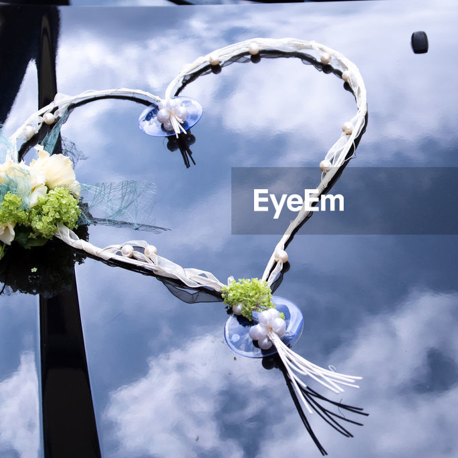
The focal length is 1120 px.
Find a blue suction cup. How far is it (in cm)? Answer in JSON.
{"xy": [243, 327], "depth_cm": 93.3}
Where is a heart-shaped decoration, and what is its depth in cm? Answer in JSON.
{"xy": [57, 209], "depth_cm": 98.4}
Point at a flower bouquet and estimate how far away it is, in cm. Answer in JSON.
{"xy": [20, 207], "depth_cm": 98.4}
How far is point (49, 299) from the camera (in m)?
0.95
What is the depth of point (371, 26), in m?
1.16
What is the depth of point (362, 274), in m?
0.95
